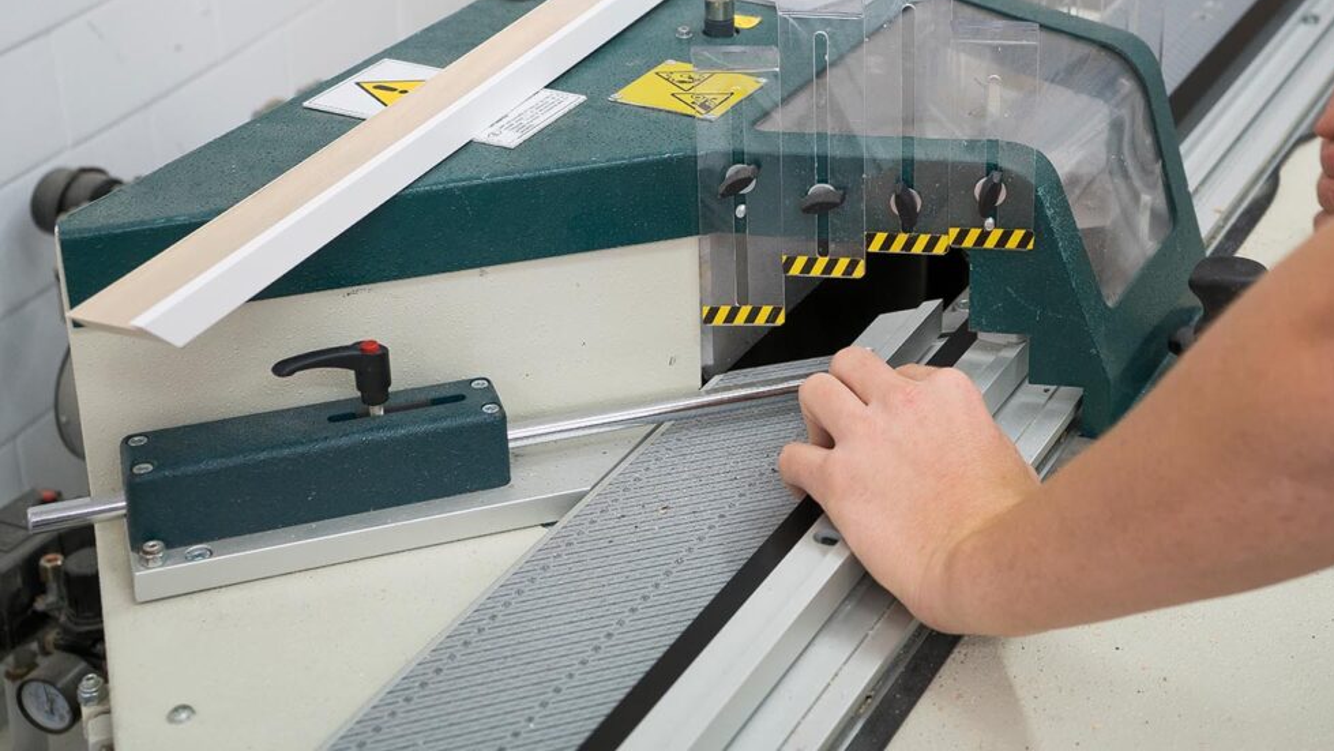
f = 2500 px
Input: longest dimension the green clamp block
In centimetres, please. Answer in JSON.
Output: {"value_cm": 17.6}
